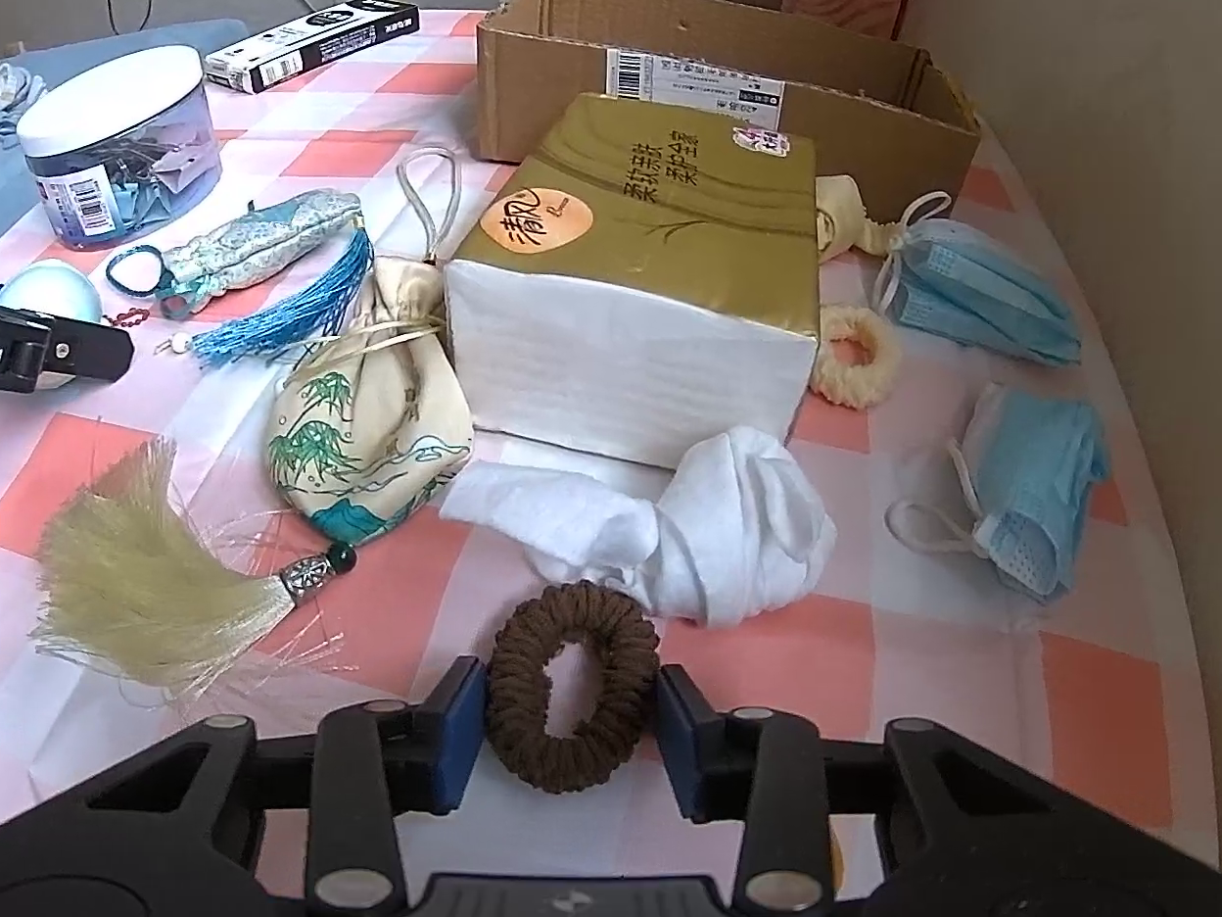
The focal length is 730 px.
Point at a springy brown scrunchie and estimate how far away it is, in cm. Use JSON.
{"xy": [587, 613], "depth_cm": 16.1}
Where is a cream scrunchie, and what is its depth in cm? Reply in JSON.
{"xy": [860, 387], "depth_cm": 23.4}
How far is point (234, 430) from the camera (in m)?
0.219
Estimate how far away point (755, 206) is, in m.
0.201
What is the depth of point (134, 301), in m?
0.264
